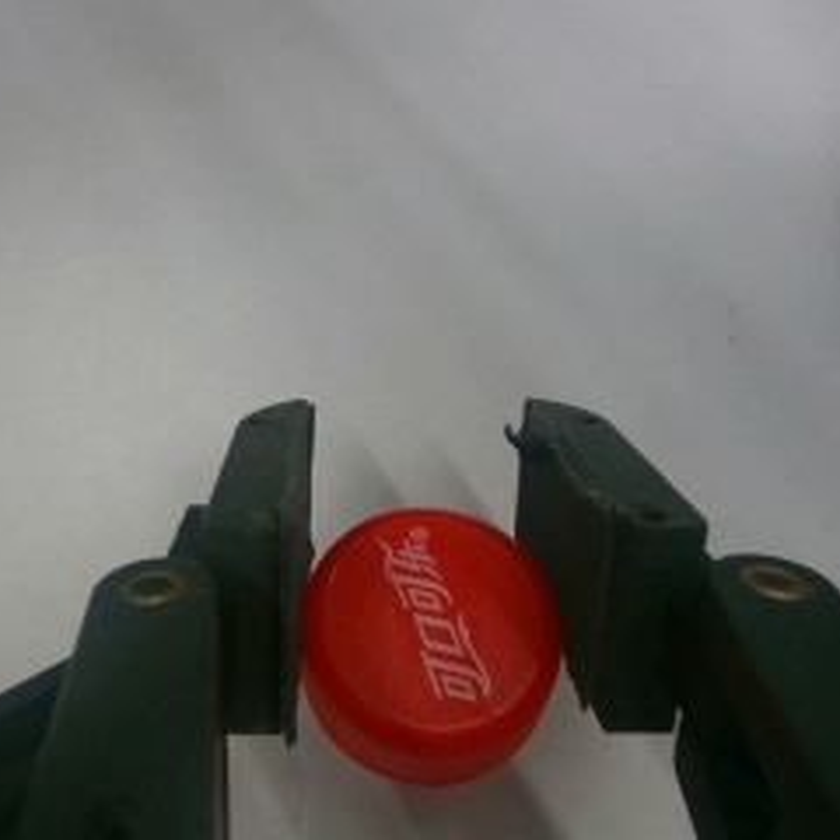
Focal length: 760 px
Question: the red cap, width
Answer: 2.4 cm

